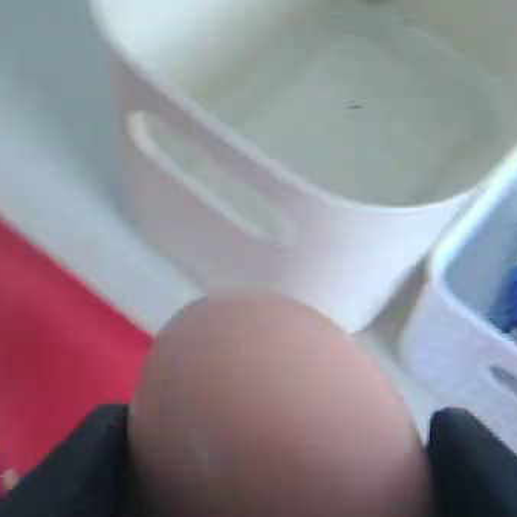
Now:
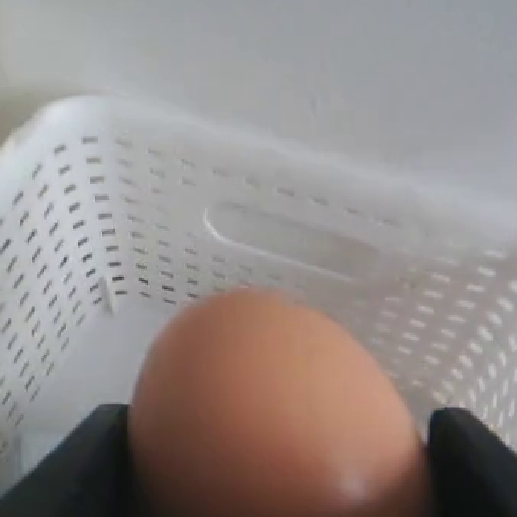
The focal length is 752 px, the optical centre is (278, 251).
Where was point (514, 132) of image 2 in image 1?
out of view
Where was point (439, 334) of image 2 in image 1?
out of view
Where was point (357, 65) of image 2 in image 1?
out of view
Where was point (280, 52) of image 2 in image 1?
out of view
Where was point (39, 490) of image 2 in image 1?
on the gripper
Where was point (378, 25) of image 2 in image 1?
out of view
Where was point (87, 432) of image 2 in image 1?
on the gripper
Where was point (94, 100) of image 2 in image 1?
out of view
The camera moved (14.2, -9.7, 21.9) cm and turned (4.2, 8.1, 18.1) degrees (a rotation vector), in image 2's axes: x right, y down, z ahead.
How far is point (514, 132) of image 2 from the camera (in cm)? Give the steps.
Same point in image 1: out of view, so can't triangulate
Estimated depth ≈ 17.0 cm
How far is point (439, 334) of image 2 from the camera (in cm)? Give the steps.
Same point in image 1: out of view, so can't triangulate
Estimated depth ≈ 21.8 cm
